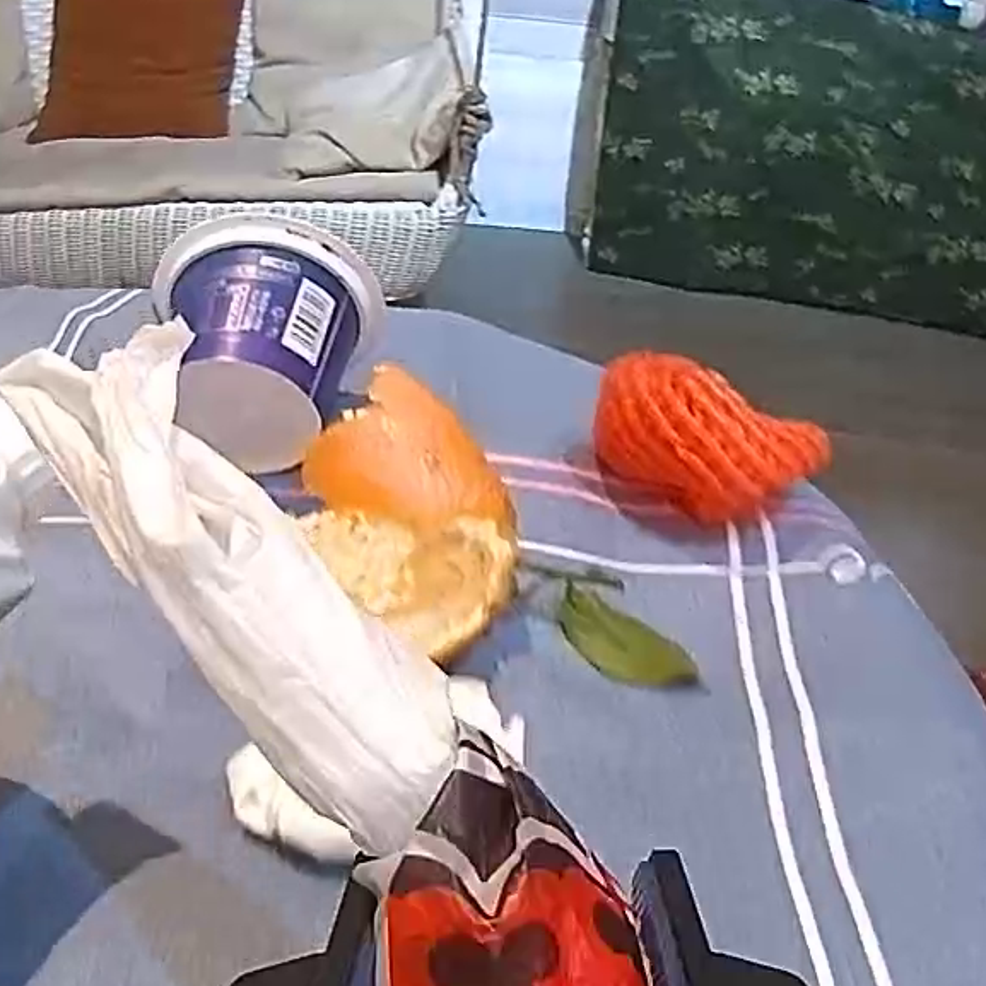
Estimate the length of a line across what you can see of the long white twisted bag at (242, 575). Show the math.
Physical size ~ 1.9 cm
Opposite edges: (171, 630), (301, 530)
Apparent size = sqrt((301 - 171)**2 + (630 - 530)**2) = 164 px
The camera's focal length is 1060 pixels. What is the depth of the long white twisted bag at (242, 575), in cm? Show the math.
Depth = focal length * physical size / apparent size = 1060 * 1.9 / 164 = 12.3 cm
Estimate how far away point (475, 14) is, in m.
1.489
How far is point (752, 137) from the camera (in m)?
2.035
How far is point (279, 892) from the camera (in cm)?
22.5
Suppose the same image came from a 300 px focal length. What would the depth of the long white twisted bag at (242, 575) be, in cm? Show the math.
Depth = focal length * physical size / apparent size = 300 * 1.9 / 164 = 3.5 cm
